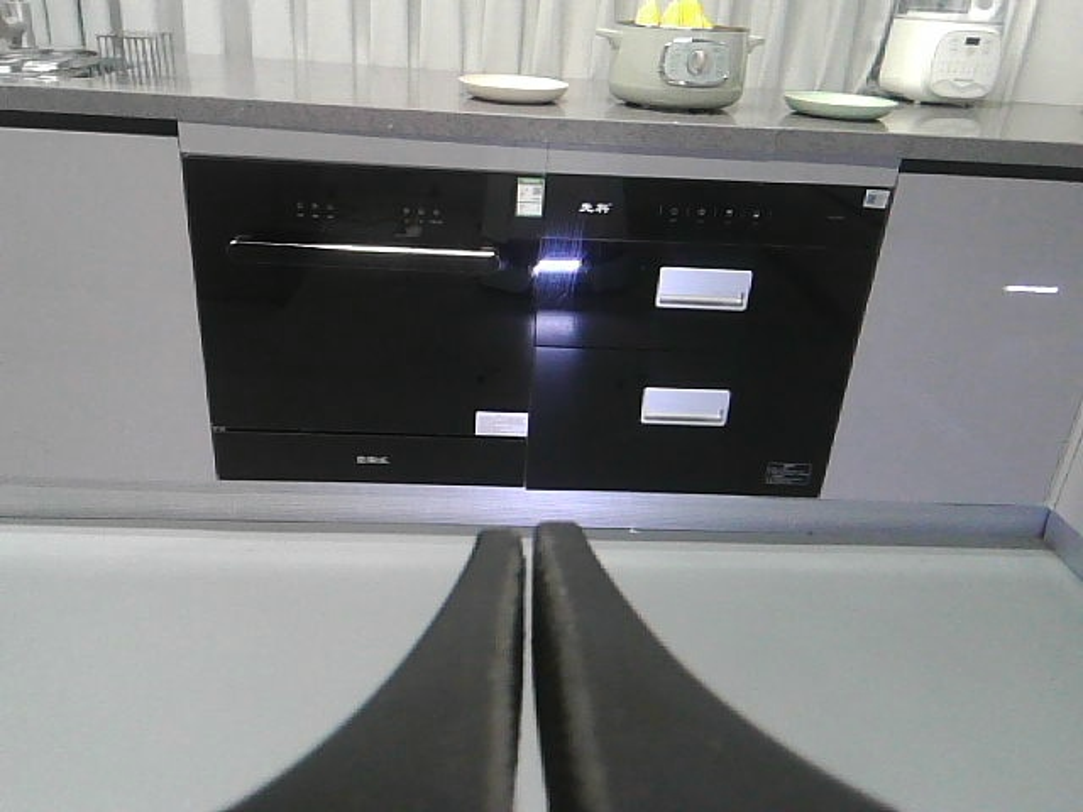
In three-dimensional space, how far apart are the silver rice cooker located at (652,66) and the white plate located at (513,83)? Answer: That's roughly 0.271 meters.
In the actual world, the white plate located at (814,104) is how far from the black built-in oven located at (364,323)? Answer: My estimate is 0.870 meters.
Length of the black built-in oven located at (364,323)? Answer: It comes to about 1.155 meters.
